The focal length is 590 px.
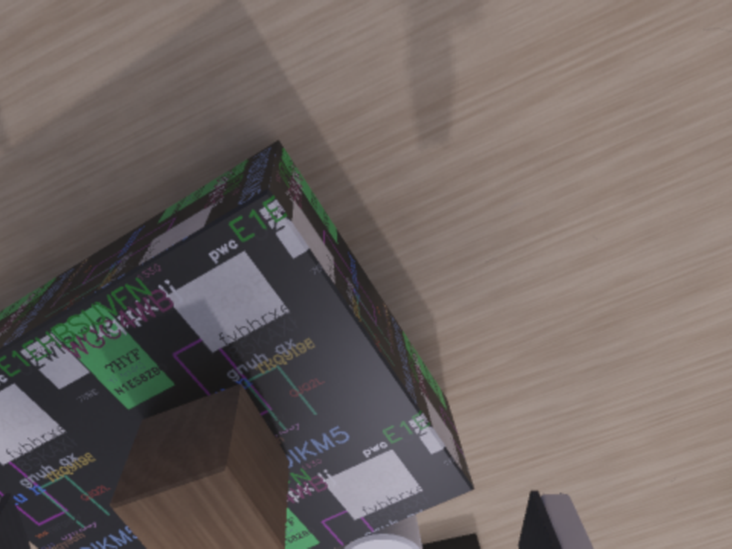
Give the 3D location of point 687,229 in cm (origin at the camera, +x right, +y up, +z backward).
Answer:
(9.4, 1.3, -18.0)

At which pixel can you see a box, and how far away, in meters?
(186, 339), 0.137 meters

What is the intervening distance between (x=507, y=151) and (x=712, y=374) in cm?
11.1

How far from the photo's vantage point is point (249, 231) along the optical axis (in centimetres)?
12.6

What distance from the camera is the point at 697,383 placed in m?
0.207

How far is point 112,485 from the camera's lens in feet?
0.515

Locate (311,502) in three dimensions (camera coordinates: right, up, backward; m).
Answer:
(-0.015, -0.064, -0.165)

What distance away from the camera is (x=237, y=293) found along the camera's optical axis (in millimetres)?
132

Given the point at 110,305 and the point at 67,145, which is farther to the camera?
the point at 67,145

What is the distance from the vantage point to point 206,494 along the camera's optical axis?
12.2 centimetres

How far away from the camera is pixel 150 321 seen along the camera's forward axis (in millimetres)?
134

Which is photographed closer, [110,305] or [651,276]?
[110,305]

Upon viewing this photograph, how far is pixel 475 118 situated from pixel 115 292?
101 mm

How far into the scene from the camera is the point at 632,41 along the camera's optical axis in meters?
0.154

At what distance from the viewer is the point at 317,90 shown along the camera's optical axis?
15.2 cm

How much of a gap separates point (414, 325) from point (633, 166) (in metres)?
0.077

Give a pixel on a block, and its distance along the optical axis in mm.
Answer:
(206, 478), 120 mm
